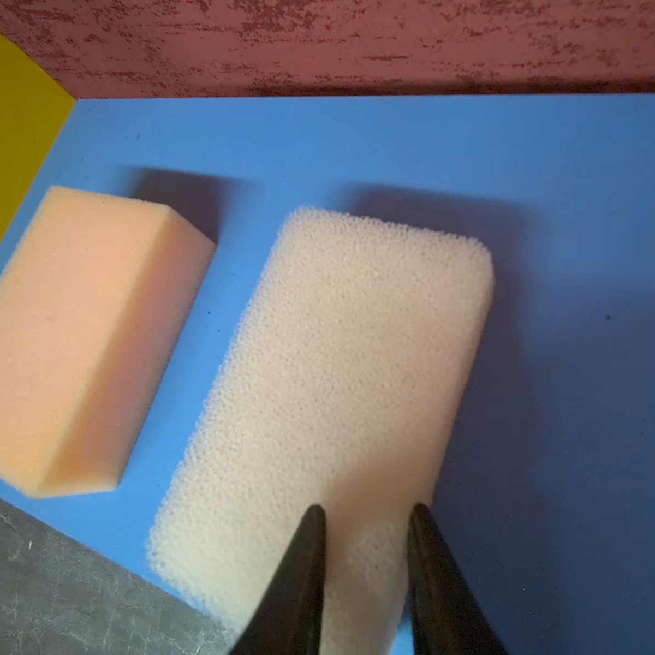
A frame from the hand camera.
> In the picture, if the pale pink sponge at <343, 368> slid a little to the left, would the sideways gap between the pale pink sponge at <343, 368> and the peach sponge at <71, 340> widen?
No.
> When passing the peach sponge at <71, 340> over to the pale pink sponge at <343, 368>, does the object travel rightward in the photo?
Yes.
